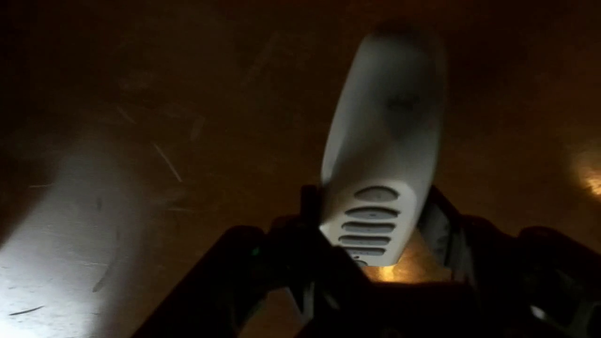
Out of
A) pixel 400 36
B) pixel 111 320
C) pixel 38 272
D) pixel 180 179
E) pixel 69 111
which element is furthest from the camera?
pixel 111 320

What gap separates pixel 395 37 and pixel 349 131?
34 millimetres

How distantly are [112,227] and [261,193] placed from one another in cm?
10.8

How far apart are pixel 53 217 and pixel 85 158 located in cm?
5.7

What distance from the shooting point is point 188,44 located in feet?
0.599

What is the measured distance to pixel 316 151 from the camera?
228 millimetres

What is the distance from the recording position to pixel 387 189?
130 millimetres

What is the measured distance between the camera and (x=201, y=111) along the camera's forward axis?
0.203 meters

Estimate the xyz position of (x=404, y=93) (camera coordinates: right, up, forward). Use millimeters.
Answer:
(33, 25, 111)

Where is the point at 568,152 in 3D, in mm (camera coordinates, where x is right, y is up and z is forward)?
(197, 14, 255)

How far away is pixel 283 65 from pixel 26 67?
0.135 metres

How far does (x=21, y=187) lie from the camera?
219 mm

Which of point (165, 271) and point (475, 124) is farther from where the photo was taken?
point (165, 271)

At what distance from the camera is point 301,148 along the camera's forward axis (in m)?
0.226

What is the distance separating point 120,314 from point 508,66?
35.0cm

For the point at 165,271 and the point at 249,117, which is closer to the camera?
the point at 249,117

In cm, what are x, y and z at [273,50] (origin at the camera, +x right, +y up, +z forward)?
(-1.6, 6.6, 18.9)

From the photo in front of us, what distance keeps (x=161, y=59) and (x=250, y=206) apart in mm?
113

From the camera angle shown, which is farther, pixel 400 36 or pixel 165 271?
pixel 165 271

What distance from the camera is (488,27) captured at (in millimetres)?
196

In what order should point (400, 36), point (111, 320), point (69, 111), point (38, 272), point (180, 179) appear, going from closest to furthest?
point (400, 36)
point (69, 111)
point (180, 179)
point (38, 272)
point (111, 320)

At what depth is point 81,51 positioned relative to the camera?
0.587 ft

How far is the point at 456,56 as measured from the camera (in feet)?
0.666
